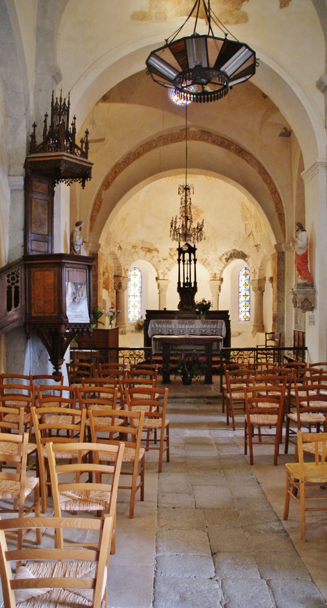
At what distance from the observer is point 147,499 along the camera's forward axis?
164 inches

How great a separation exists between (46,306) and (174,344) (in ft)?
13.1

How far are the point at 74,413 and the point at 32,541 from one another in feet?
3.09

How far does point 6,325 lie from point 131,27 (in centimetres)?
640

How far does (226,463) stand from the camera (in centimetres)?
521

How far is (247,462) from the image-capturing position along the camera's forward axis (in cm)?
525

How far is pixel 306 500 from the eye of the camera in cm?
378

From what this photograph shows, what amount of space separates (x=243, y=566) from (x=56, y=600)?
56.0 inches

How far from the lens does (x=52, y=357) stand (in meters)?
7.23

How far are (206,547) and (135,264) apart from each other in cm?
1988

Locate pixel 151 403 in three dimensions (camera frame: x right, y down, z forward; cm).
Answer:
(-12, 97, 462)

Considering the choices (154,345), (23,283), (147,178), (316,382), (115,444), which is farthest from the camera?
(147,178)

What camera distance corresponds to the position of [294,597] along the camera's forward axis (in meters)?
2.66

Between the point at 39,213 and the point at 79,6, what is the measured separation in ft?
13.7

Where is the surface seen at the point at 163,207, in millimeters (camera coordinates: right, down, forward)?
(-10, -4451, 21797)

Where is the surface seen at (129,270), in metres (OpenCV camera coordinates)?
(-1.59, -1.53, 21.83)

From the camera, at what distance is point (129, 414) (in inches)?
148

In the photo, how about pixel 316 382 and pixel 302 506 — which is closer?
pixel 302 506

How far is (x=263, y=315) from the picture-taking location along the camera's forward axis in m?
20.6

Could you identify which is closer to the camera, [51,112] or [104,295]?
[51,112]

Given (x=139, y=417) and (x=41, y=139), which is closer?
(x=139, y=417)

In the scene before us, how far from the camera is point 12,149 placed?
7621mm

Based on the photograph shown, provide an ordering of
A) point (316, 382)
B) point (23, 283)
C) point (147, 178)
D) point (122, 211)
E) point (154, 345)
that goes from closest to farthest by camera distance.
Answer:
point (23, 283) → point (316, 382) → point (154, 345) → point (147, 178) → point (122, 211)
